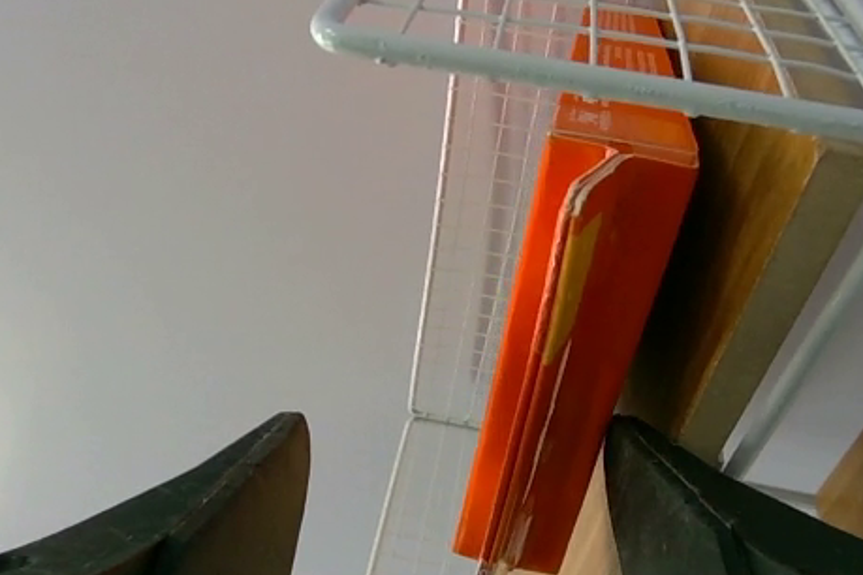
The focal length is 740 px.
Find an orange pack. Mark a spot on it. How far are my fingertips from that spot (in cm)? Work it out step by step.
Where the fingertips would meet: pixel (444, 421), depth ≈ 14.9 cm
Orange pack: pixel (619, 160), depth ≈ 10.9 cm
Ahead = object depth − fingertip depth = 10.9 − 14.9 = -4.0 cm
Right of the fingertips ≈ 2.7 cm
Down from the fingertips ≈ -4.4 cm
Straight-line distance = √(ahead² + right² + down²) = √((-4.0)² + 2.7² + (-4.4)²) = 6.5 cm
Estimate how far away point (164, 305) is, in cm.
40.9
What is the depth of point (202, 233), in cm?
37.1
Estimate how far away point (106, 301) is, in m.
0.41
